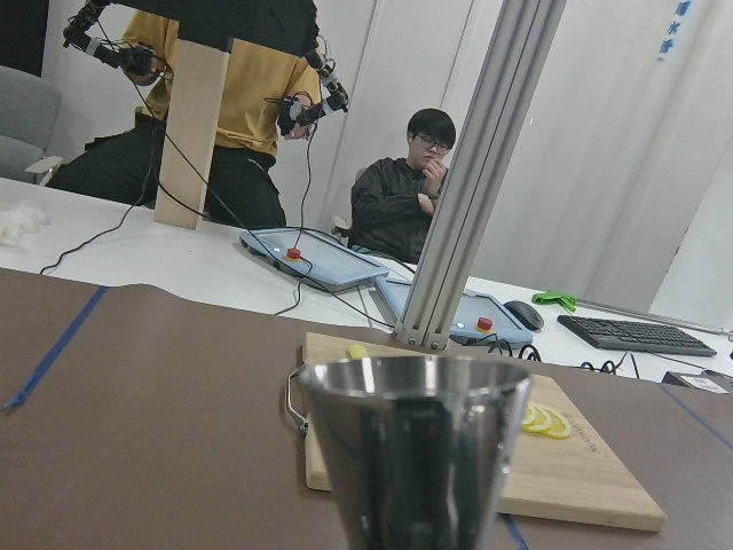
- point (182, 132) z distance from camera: 115.0 centimeters
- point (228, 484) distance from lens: 39.8 centimeters
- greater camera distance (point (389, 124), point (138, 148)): Point (389, 124)
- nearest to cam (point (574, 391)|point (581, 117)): Point (574, 391)
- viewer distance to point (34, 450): 37.6 centimeters
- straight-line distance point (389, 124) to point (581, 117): 98.3 centimeters
